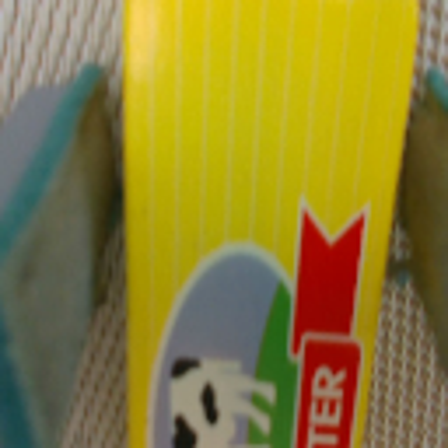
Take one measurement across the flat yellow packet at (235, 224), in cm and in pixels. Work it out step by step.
Actual span ≈ 2.7 cm
Edge pixels: (127, 224), (390, 224)
Span in the image = 390 - 127 = 263 px
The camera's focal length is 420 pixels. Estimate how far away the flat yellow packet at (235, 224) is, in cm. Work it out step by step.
Distance = focal length × actual span / span in the image = 420 × 2.7 / 263 = 4.3 cm
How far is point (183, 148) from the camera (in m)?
0.042
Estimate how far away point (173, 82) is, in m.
0.041
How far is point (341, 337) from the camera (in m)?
0.047
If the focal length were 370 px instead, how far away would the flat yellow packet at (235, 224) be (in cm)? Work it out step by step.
Distance = focal length × actual span / span in the image = 370 × 2.7 / 263 = 3.8 cm
